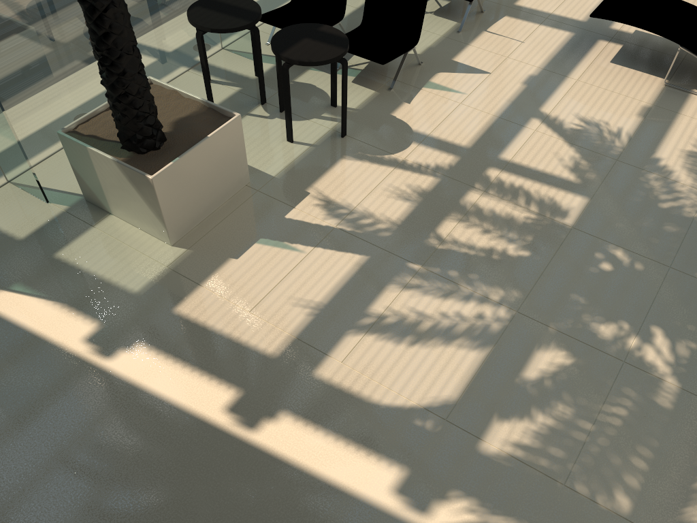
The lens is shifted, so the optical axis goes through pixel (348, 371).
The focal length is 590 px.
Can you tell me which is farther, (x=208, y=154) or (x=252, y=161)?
(x=252, y=161)

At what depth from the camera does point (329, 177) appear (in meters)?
5.32

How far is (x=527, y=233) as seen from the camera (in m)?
4.94

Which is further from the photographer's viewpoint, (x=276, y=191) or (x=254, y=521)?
(x=276, y=191)

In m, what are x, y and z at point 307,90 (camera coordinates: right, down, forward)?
(-0.43, -2.90, 6.13)

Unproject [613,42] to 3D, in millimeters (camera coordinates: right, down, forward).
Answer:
(3059, -3799, 6846)

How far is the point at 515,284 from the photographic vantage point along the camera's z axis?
4.60 meters

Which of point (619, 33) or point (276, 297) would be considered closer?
point (276, 297)

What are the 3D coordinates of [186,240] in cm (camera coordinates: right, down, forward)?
(-131, -107, 481)

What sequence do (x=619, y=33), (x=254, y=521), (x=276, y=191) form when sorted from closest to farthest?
(x=254, y=521) < (x=276, y=191) < (x=619, y=33)

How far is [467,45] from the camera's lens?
6744mm

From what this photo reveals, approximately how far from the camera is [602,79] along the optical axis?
20.9 feet

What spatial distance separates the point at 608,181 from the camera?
536 centimetres

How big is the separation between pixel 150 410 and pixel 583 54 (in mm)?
6157

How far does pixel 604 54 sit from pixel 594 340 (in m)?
4.25

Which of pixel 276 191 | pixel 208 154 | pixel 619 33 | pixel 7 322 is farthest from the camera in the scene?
pixel 619 33

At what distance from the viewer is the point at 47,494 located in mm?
3532

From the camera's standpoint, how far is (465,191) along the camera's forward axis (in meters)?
5.25

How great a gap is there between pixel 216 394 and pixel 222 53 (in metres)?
4.49

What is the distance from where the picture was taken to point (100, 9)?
366 cm

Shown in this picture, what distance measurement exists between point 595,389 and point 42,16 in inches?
203

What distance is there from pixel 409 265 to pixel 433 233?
1.41ft

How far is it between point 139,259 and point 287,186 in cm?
145
